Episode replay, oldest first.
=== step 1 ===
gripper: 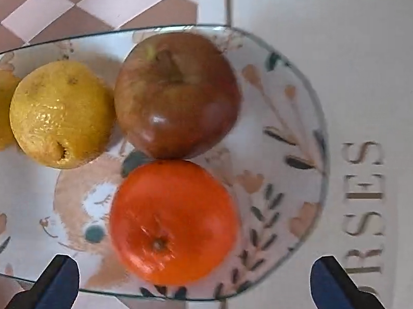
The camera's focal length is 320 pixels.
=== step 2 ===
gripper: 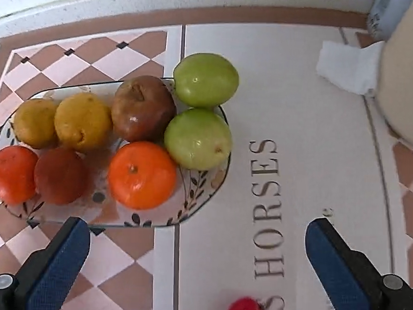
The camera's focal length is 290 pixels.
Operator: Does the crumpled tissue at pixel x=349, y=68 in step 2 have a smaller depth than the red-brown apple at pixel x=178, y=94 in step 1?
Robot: No
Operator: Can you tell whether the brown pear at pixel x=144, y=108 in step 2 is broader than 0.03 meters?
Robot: Yes
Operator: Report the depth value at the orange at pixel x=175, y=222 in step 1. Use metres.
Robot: 0.138
